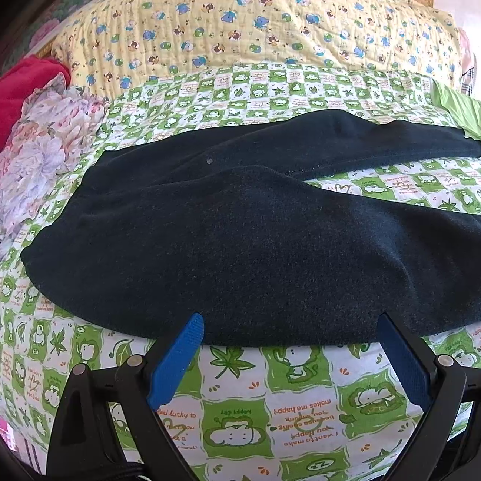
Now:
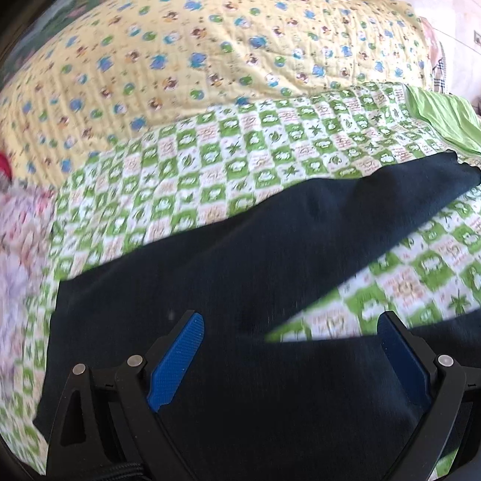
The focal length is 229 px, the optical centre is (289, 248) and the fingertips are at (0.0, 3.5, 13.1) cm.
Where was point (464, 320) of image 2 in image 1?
[453, 212]
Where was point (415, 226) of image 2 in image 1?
[417, 158]
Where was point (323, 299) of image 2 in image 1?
[334, 176]
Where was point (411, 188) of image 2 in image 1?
[419, 136]
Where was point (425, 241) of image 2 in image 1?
[423, 167]
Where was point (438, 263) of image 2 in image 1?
[433, 179]
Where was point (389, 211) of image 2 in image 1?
[396, 143]
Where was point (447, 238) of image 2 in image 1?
[443, 171]
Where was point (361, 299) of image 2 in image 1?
[365, 182]
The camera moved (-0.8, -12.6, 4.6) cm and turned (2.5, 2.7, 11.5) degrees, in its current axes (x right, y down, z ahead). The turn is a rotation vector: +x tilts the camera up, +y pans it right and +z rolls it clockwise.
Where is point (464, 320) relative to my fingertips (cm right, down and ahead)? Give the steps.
In image 1: (453, 212)
Lens distortion: too large to triangulate
Estimated depth ~ 15.5 cm
Right of the camera ~ 15.9 cm
Down from the camera ~ 6.5 cm
From the fingertips = (right, down, depth) - fingertips = (15.9, 6.5, 15.5) - (0.0, 3.5, 13.1) = (15.9, 3.0, 2.4) cm
Would closing now pinch that exact spot? no
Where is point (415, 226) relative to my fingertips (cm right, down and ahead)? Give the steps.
In image 1: (417, 158)
Lens distortion: too large to triangulate
Estimated depth ~ 24.2 cm
Right of the camera ~ 15.1 cm
Down from the camera ~ -2.7 cm
From the fingertips = (right, down, depth) - fingertips = (15.1, -2.7, 24.2) - (0.0, 3.5, 13.1) = (15.1, -6.2, 11.1) cm
Would closing now pinch that exact spot? no
